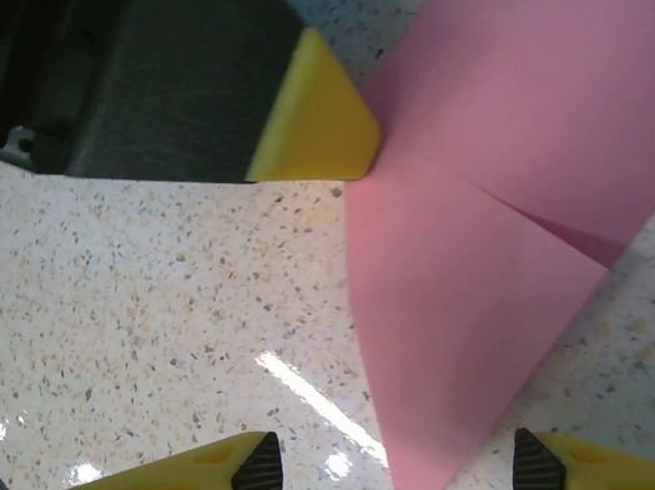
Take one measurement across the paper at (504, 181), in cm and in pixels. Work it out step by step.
Physical span ≈ 9.7 cm
Endpoints: (368, 79), (613, 263)
Apparent span = √((613 − 368)² + (263 − 79)²) = 306 px
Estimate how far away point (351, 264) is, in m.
0.159
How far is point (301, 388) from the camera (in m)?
0.163
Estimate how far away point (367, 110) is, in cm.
13.1
